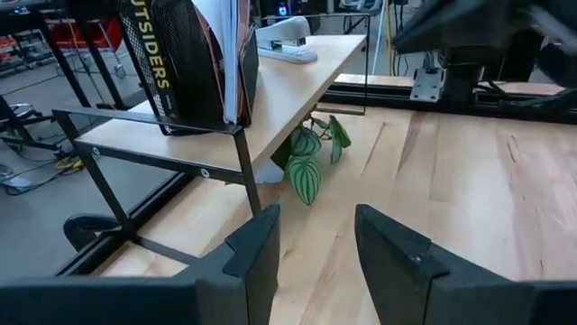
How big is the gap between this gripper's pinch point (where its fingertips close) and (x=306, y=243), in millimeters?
234

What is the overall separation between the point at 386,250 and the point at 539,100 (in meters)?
0.579

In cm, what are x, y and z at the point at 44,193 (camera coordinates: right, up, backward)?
(-150.2, -17.3, -176.0)

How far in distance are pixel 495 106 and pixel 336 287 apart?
1.458 feet

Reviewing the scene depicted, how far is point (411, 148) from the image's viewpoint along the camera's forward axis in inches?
18.17

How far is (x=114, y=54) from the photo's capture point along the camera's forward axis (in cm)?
338.0

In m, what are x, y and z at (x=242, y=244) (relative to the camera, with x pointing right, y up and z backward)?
(-0.012, -0.020, -0.072)

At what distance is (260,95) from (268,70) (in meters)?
0.081

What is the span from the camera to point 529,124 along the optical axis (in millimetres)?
484

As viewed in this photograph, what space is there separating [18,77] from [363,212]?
5.031m

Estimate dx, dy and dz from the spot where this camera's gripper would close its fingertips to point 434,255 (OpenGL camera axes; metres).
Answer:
(0.023, -0.002, 0.043)

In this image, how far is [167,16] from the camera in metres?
0.227

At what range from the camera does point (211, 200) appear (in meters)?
0.411

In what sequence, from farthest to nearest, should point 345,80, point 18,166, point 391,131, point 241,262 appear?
1. point 18,166
2. point 345,80
3. point 391,131
4. point 241,262

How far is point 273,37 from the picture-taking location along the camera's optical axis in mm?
414

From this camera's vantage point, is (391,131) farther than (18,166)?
No

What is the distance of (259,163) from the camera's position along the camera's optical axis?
0.222m

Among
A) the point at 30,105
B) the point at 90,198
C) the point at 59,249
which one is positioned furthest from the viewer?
the point at 30,105

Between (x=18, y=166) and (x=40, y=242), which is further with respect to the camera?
(x=18, y=166)

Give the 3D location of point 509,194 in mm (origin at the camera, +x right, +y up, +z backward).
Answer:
(273, -37, -360)

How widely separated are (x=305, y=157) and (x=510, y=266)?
0.774 ft

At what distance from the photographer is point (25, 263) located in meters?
1.327

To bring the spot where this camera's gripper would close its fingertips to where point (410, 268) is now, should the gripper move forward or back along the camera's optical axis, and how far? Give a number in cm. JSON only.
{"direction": "back", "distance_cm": 4.4}

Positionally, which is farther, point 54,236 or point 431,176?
point 54,236

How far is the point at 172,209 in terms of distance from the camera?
0.403 m

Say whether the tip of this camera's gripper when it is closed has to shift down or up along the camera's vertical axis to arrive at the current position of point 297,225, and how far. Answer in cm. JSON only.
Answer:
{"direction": "down", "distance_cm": 5.4}

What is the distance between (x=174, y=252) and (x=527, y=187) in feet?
1.457
